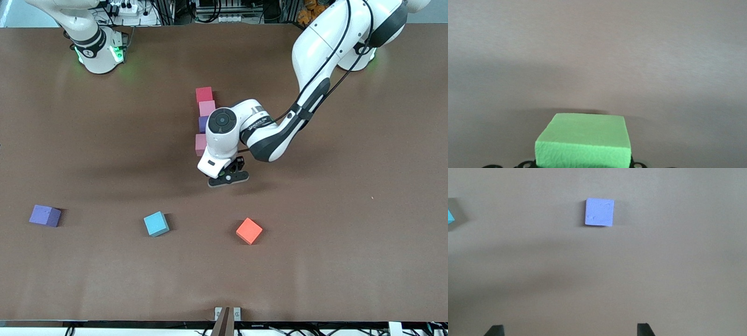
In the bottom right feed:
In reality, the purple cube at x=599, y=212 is 6.4 centimetres wide.
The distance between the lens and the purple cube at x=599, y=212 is 50.5 centimetres.
